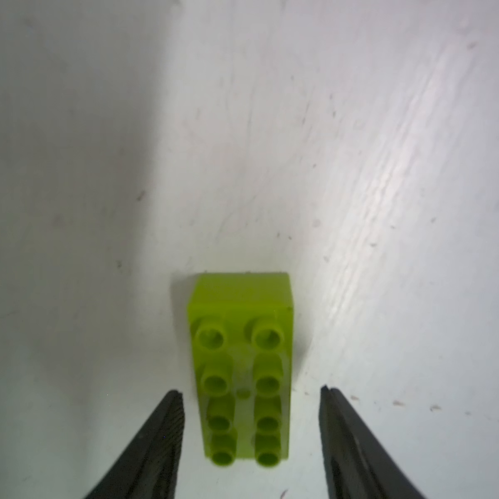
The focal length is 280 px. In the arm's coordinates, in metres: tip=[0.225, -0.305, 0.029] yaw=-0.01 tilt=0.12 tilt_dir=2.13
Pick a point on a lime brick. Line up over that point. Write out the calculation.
Lime brick: pixel (242, 371)
Spot straight below the gripper: (255, 404)
Gap right in the picture ~ -0.004 m
Gap up in the picture ~ 0.014 m
Picture right, in the arm's axes = (cos(yaw), sin(yaw)) = (cos(-0.01), sin(-0.01)) = (1.000, -0.010)
Picture up, in the arm's axes = (-sin(yaw), cos(yaw)) = (0.010, 1.000)
Move = gap right * picture right + gap up * picture up = -0.004 * (1.000, -0.010) + 0.014 * (0.010, 1.000) = (-0.004, 0.014) m
New position = tip + move = (0.225, -0.305) + (-0.004, 0.014) = (0.221, -0.291) m
Distance to move = sqrt((-0.004)**2 + 0.014**2) = 0.015 m
Lined up before moving (within 0.02 m)? 0.015 < 0.02, so yes
